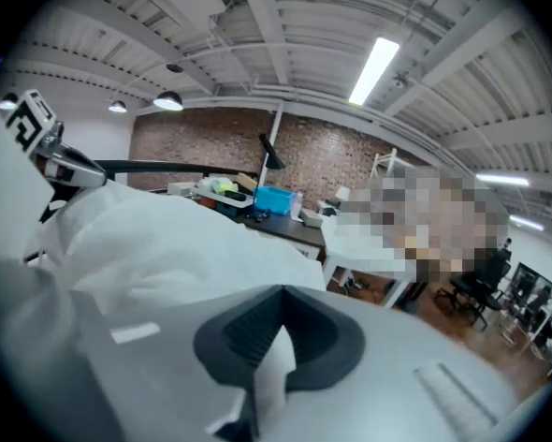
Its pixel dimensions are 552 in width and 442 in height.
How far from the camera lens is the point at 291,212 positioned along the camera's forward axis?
1.100 meters

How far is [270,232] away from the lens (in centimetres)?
75.0

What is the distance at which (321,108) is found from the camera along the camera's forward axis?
2.276 m

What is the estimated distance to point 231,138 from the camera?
2837 mm

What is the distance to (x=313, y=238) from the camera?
0.775 m

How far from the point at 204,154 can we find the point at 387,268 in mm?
3886

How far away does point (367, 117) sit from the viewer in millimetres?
1892

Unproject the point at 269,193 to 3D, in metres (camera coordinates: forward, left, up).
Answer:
(1.049, 0.047, 0.208)

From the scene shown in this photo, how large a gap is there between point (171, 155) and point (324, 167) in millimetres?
4056

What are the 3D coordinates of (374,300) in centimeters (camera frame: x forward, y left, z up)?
(133.7, -116.3, -95.7)

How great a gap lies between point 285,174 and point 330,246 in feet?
7.751

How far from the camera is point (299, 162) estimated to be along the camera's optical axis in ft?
8.767

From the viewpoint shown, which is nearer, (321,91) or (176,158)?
(321,91)

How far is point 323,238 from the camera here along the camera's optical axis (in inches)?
31.68

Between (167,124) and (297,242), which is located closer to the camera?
(297,242)

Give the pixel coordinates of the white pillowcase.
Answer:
[160, 246]

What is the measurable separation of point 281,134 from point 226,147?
126.5cm

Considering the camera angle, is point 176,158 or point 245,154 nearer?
point 245,154
